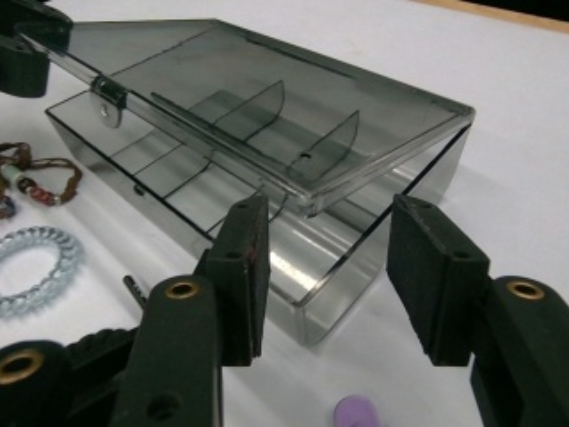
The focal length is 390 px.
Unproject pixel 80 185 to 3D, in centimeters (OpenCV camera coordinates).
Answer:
(-12.1, -1.6, 23.4)

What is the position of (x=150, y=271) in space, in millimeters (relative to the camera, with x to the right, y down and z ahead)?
(-64, 28, 187)

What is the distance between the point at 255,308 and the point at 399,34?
330mm

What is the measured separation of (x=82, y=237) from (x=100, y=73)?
0.278 feet

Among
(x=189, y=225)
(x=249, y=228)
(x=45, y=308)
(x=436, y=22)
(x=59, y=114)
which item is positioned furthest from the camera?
(x=436, y=22)

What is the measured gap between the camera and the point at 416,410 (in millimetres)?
136

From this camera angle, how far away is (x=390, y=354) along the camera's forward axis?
150mm

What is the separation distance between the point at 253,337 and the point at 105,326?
121 mm

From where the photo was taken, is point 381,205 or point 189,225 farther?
point 381,205

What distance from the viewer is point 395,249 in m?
0.096

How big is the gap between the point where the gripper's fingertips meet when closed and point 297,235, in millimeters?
80

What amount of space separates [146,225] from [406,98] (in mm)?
148

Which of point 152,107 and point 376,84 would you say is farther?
point 376,84

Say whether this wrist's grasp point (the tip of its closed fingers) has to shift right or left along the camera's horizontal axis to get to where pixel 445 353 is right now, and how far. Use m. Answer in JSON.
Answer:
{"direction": "right", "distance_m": 0.019}

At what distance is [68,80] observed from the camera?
323 mm

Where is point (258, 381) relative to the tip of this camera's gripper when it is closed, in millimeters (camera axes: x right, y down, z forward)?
(-23, 58, 36)

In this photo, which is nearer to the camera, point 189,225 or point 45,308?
point 189,225

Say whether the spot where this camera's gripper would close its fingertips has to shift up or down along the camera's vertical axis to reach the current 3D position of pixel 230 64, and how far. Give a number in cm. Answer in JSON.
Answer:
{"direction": "up", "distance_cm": 8.5}

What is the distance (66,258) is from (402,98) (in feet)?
0.588

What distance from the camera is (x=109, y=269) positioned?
190mm

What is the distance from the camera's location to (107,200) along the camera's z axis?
0.223 m

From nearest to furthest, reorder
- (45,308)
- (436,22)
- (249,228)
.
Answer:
1. (249,228)
2. (45,308)
3. (436,22)

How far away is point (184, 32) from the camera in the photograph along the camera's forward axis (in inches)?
9.22

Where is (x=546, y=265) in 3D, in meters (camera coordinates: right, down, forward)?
(0.119, 0.024, 0.170)

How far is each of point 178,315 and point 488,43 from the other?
0.349 m

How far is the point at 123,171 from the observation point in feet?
0.550

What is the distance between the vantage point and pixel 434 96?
182mm
